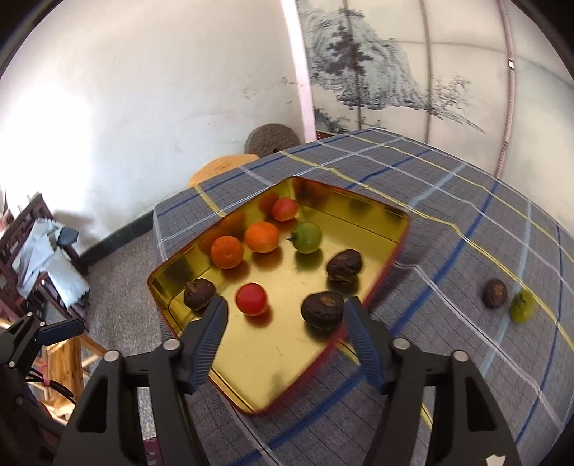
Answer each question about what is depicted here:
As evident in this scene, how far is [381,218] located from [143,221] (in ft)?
5.607

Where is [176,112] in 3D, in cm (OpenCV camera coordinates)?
(-73.1, -87.4, 115.4)

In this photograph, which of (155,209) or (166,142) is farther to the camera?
(166,142)

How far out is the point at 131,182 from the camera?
125.3cm

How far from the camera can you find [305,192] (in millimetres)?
302

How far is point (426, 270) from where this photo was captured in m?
0.198

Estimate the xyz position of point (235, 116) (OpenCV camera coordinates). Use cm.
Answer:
(-36.4, -91.4, 138.5)

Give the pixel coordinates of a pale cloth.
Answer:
(54,258)

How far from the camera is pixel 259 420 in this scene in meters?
0.130

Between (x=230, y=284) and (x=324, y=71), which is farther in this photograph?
(x=324, y=71)

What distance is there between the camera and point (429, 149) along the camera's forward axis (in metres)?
0.461

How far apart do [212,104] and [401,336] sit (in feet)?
5.324

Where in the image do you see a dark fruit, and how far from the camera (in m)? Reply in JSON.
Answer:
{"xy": [322, 309], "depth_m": 0.168}

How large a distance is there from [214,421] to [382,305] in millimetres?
180

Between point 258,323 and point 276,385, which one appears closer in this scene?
point 276,385

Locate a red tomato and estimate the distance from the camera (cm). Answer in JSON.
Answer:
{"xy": [251, 298], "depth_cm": 19.1}

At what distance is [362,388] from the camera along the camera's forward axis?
0.454 ft

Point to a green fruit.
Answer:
[522, 305]

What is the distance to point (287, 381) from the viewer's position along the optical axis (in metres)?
0.154

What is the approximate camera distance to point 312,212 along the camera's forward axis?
1.010 ft

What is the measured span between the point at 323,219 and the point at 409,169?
9.77 inches
